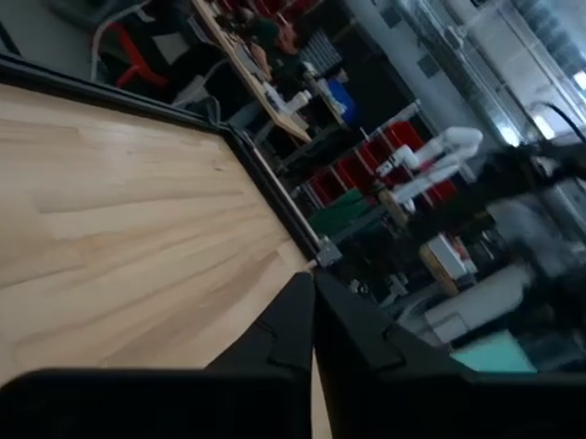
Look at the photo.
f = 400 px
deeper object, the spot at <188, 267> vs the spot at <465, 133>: The spot at <465, 133>.
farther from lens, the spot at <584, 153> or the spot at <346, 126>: The spot at <346, 126>.
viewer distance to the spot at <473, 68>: 4.25 meters.
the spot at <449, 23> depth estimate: 4.25 meters.
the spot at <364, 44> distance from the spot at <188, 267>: 4.76 meters.
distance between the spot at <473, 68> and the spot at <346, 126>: 1.43 meters.
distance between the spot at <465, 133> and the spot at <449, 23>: 2.33 meters.
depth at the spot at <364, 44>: 4.60 meters.
